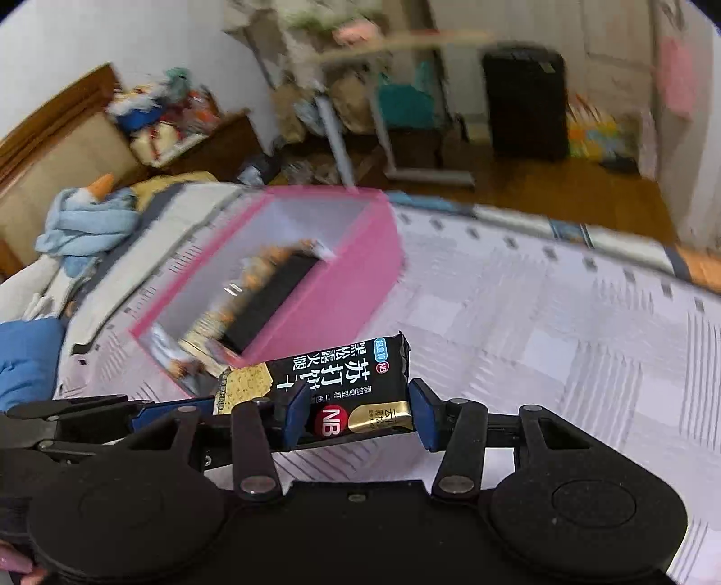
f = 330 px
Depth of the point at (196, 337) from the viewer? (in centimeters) Depth: 34cm.
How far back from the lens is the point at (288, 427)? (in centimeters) The depth is 10cm.
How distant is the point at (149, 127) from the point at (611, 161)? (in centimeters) That's roughly 202cm.
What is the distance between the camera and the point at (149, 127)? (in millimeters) About 988mm.
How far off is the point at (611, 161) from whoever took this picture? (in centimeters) The point at (611, 161) sits about 112cm away.
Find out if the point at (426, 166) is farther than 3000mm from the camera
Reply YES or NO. NO
